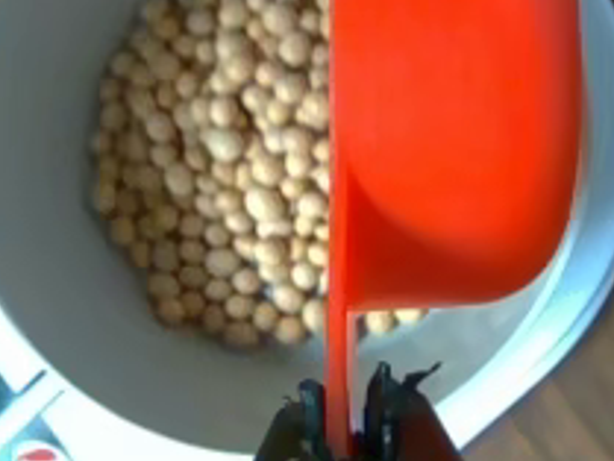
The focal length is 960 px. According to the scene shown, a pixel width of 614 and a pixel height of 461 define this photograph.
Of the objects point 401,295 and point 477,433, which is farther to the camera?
point 477,433

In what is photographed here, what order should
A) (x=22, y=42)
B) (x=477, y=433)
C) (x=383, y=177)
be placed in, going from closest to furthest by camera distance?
(x=383, y=177) → (x=22, y=42) → (x=477, y=433)

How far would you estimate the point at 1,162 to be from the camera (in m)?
0.19

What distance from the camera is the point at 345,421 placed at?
91 mm

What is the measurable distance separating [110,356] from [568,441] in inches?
4.76

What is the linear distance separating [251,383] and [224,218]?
36 millimetres

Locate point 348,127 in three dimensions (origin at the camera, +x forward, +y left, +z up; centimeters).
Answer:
(10.3, -0.5, 1.1)

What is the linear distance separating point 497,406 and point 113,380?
90 millimetres

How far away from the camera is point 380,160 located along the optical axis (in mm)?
104

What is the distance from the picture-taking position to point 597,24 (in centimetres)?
20.6

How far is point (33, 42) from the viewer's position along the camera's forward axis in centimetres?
19.5

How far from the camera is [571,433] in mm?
245

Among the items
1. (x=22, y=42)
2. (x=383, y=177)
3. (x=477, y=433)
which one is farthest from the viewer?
(x=477, y=433)

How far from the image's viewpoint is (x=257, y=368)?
0.21m

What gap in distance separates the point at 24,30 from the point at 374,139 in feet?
0.37

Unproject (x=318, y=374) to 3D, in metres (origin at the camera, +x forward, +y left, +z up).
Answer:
(0.207, -0.003, -0.030)

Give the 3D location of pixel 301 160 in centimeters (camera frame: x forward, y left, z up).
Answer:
(20.2, 0.1, 1.5)

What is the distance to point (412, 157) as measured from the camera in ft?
0.34

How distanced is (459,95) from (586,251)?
115 millimetres

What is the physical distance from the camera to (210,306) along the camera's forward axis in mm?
216

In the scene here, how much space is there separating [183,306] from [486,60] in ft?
0.41
